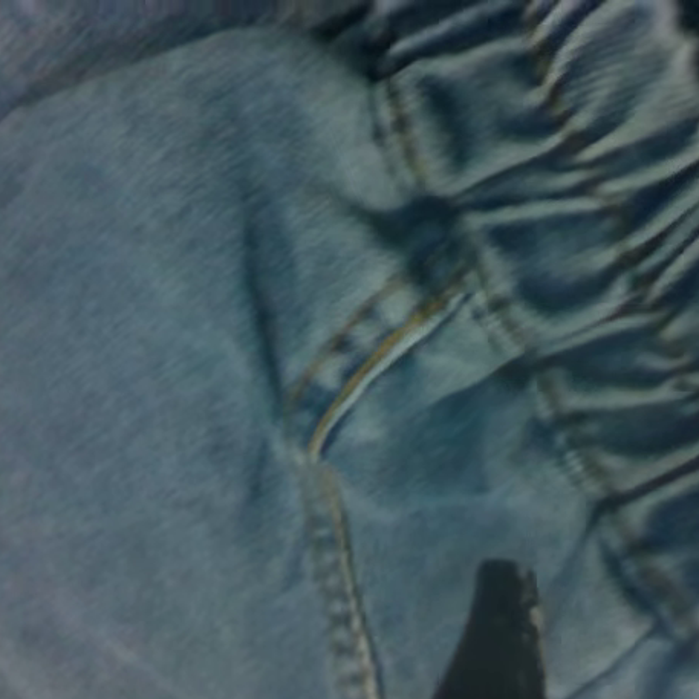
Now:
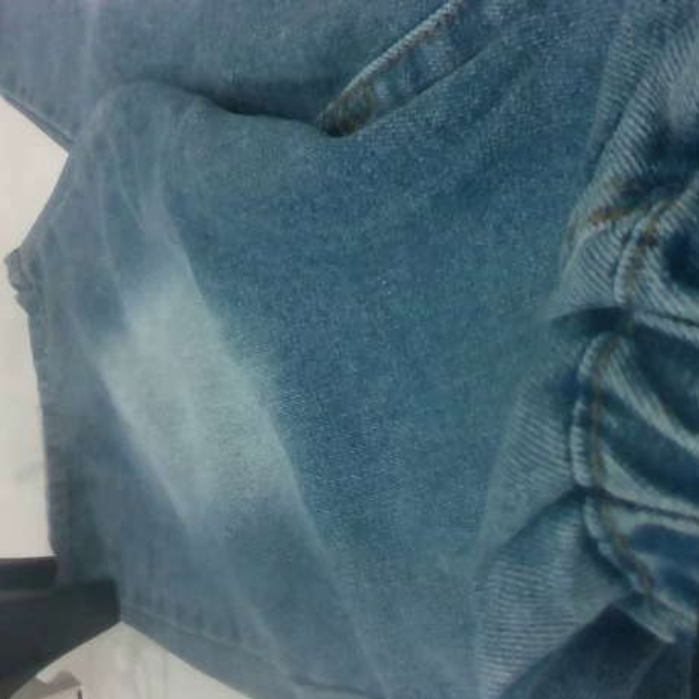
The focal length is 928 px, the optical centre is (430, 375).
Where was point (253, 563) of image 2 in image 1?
out of view
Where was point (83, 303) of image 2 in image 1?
out of view
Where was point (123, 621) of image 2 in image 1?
out of view
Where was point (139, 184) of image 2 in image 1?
out of view
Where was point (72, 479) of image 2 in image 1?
out of view
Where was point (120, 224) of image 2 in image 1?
out of view
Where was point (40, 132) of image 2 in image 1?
out of view
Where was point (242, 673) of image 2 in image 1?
out of view
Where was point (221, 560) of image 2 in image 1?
out of view
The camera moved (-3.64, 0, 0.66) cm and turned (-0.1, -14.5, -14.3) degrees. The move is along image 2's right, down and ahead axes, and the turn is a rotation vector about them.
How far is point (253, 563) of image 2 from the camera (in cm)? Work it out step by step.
Same point in image 1: out of view, so can't triangulate
Estimated depth ≈ 32.7 cm
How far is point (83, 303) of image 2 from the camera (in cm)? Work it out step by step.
Same point in image 1: out of view, so can't triangulate
Estimated depth ≈ 40.4 cm
